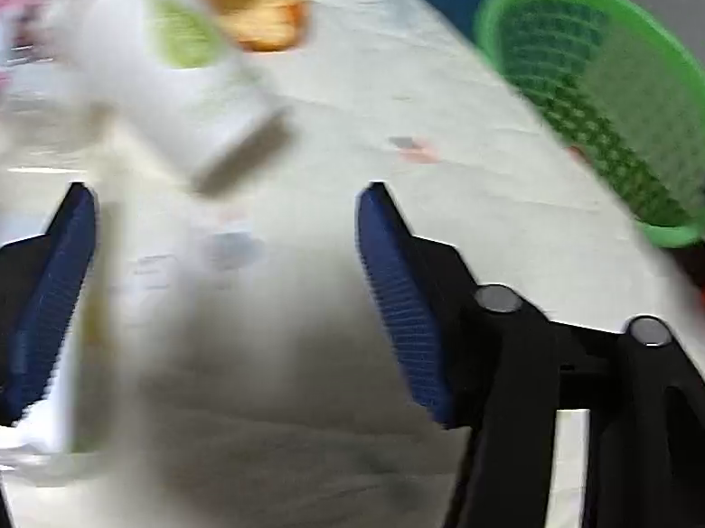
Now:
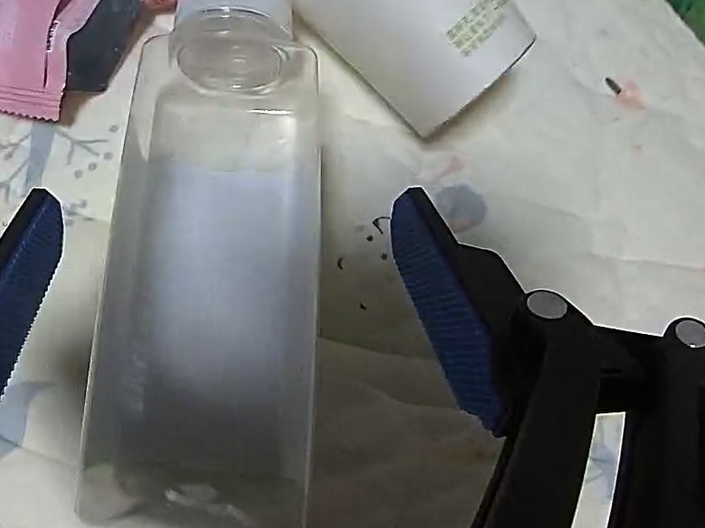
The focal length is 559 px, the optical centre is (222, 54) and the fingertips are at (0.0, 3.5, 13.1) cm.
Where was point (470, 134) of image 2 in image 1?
[247, 189]
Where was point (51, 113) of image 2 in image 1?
out of view
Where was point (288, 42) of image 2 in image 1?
[86, 118]
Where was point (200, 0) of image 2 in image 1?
[11, 86]
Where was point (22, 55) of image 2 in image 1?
out of view
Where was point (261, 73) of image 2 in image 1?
[70, 142]
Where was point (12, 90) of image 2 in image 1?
out of view
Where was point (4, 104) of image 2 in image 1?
out of view
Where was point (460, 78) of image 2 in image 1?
[197, 146]
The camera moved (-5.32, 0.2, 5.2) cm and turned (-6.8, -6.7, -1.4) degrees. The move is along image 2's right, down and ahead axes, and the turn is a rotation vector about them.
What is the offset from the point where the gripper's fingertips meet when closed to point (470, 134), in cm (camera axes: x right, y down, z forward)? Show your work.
Same point in image 1: (247, 189)
Lens distortion: too large to triangulate
Depth ≈ 19.0 cm
Right of the camera ≈ 9.2 cm
Down from the camera ≈ 3.0 cm
Offset = (right, down, depth) − fingertips = (9.2, 3.0, 19.0) − (0.0, 3.5, 13.1) = (9.2, -0.5, 5.9) cm
Between the fingers? no
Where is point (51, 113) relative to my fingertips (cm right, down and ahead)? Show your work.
Same point in image 1: out of view, so can't triangulate
Depth ≈ 17.9 cm
Right of the camera ≈ -5.7 cm
Down from the camera ≈ 2.0 cm
Offset = (right, down, depth) − fingertips = (-5.7, 2.0, 17.9) − (0.0, 3.5, 13.1) = (-5.7, -1.5, 4.8) cm
Between the fingers? no
